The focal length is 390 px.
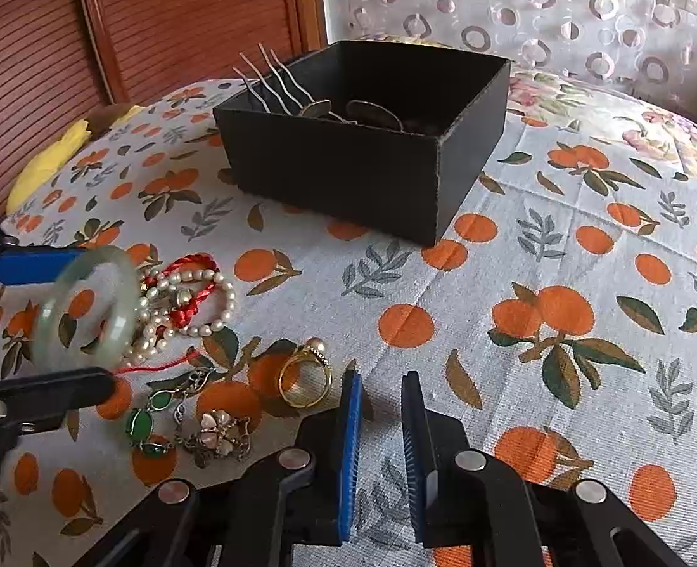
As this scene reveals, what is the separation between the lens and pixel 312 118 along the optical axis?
0.506 feet

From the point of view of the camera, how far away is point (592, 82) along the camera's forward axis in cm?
146.8

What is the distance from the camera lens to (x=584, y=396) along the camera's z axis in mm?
117

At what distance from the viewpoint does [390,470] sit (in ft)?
0.370

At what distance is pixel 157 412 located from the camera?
5.33 inches

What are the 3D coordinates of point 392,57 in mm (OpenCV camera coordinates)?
(27, -153, 231)

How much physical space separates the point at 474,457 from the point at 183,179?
25.0cm

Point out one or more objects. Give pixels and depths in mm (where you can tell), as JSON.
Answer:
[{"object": "flower brooch", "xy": [219, 434], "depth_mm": 125}, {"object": "green-stone bracelet", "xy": [149, 425]}, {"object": "gold ring", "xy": [306, 372]}, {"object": "orange-print cloth", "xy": [574, 317], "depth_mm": 139}, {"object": "black box", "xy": [365, 165], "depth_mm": 158}]

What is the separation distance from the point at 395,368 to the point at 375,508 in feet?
0.166

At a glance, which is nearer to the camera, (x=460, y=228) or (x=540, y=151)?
(x=460, y=228)

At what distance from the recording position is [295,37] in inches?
46.01

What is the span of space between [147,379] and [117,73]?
0.892 m

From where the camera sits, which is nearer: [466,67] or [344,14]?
[466,67]

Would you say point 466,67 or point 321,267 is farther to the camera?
point 466,67

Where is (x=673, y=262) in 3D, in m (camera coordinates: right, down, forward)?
(0.165, -0.011, 0.149)

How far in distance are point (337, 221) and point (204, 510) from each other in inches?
5.96

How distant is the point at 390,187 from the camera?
160 mm

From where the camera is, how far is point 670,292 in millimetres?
138
